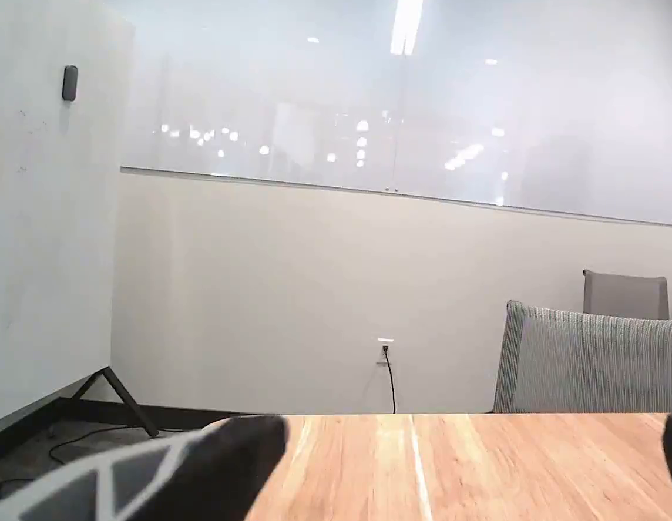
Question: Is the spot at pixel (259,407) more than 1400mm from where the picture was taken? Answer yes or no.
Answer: yes

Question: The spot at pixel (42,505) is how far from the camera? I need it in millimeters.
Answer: about 73mm

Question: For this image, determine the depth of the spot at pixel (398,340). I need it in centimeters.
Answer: about 279.0cm

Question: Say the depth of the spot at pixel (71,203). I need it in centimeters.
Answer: about 231.3cm

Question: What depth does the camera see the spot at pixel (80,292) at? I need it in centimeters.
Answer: about 243.2cm

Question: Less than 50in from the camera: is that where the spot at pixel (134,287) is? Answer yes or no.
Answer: no

